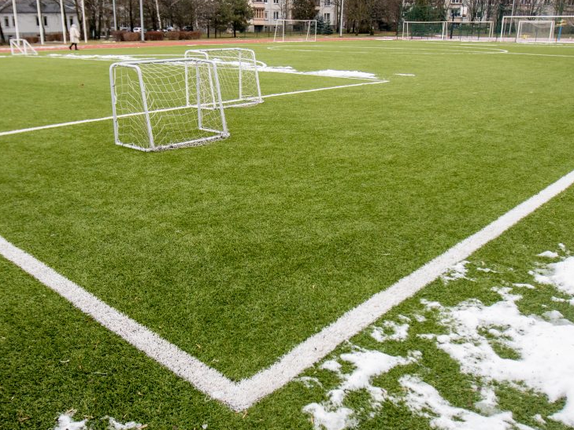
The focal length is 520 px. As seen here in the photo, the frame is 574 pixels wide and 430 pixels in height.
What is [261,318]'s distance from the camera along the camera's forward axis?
290 centimetres

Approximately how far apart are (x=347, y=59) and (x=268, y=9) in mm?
61548

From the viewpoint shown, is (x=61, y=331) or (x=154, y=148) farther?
(x=154, y=148)

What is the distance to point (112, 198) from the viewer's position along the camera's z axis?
16.0 feet

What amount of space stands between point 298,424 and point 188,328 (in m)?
0.91

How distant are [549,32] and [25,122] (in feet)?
146

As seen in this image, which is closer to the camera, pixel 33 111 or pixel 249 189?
pixel 249 189

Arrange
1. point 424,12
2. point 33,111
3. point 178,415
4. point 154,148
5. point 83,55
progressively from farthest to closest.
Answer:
1. point 424,12
2. point 83,55
3. point 33,111
4. point 154,148
5. point 178,415

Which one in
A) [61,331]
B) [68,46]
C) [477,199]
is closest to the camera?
[61,331]

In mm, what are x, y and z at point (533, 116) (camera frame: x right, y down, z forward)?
(4164, -1667, 8934)

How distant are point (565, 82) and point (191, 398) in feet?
48.3

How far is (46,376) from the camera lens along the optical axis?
2.40 metres

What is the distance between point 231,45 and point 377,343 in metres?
34.9

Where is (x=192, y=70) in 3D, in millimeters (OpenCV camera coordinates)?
(-2225, -3407, 12065)

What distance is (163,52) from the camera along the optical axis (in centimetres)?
2888

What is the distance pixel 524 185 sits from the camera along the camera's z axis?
5.32m

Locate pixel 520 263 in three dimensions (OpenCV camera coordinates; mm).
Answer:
(1612, 337, 3647)

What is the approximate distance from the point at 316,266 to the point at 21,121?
288 inches

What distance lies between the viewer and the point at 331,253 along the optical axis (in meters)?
3.74

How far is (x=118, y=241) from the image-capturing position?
391cm

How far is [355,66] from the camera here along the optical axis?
1936cm

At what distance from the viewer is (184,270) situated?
3466 millimetres

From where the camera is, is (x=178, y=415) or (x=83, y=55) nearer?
(x=178, y=415)
